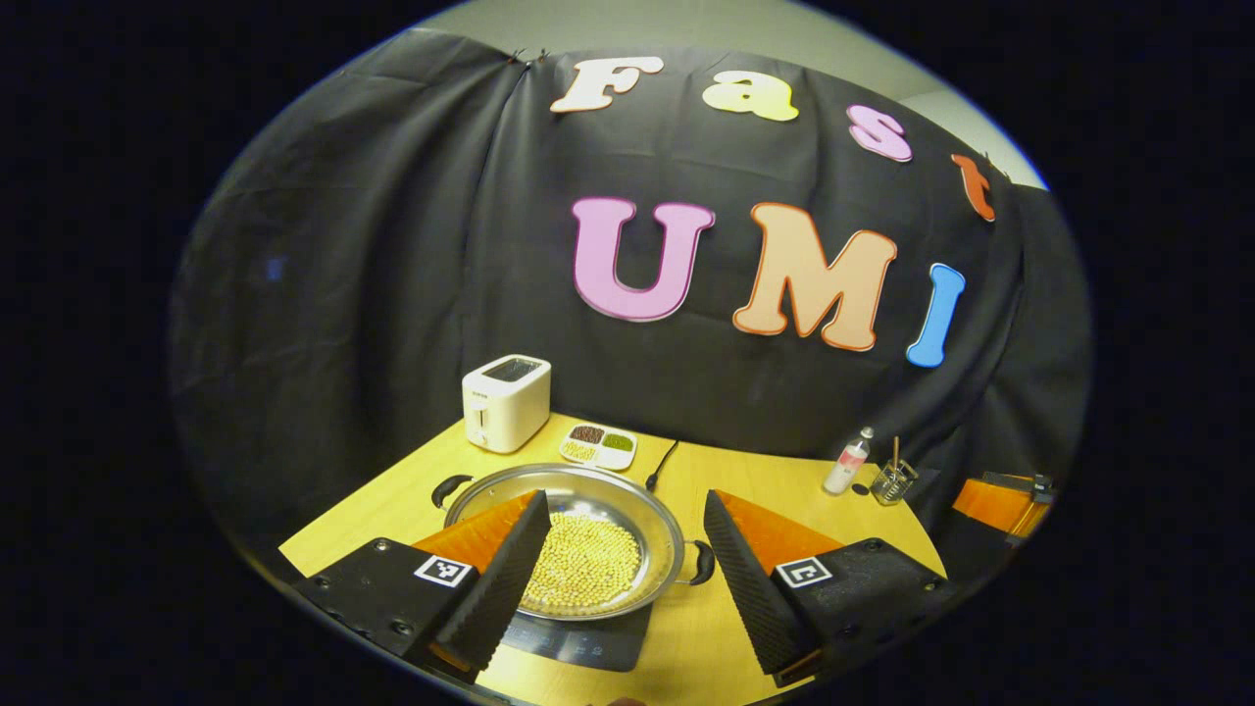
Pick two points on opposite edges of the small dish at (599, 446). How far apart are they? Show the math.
Physical size ≈ 15.4 cm
Edges: (563, 439), (635, 453)
Size in the image = √((635 - 563)² + (453 - 439)²) = 73 px
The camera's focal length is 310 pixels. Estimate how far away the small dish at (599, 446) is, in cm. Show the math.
Depth = focal length · physical size / size in the image = 310 · 15.4 / 73 = 65.4 cm
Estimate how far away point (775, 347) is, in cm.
59.2
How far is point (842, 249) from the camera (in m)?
0.483
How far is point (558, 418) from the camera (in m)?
0.731
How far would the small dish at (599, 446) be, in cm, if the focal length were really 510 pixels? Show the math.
Depth = focal length · physical size / size in the image = 510 · 15.4 / 73 = 107.6 cm
